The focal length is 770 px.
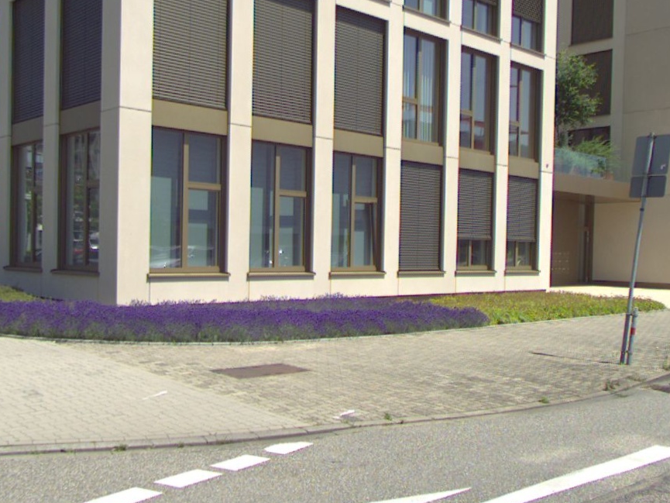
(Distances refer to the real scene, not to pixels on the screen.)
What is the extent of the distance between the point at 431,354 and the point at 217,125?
742 cm

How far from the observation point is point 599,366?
11915mm

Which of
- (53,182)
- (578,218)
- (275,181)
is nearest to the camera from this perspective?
(53,182)

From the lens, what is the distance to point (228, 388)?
8745 mm

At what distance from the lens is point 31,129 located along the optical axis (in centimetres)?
1788

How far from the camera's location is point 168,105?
15.9 metres

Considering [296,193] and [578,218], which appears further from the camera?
[578,218]

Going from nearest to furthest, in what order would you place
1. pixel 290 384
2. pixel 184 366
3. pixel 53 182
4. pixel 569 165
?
pixel 290 384, pixel 184 366, pixel 53 182, pixel 569 165

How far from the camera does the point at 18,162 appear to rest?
1891cm

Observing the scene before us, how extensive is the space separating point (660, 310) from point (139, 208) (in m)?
14.8

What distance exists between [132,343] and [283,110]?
8.56m

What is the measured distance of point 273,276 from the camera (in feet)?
59.1

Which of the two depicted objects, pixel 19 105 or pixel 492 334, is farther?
pixel 19 105

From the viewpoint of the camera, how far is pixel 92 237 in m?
16.7

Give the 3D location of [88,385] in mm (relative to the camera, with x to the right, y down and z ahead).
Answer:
(-2815, 1478, 8508)

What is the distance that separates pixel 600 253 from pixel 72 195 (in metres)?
28.3

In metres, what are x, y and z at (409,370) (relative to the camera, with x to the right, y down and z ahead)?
(1.01, 1.58, 10.86)

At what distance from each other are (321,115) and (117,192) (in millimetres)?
6043

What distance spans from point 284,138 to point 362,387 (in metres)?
9.97

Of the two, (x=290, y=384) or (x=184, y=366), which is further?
(x=184, y=366)

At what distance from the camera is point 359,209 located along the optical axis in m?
20.9

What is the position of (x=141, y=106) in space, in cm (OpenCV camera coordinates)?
(-393, -283, 1528)

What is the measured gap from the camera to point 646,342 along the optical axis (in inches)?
589
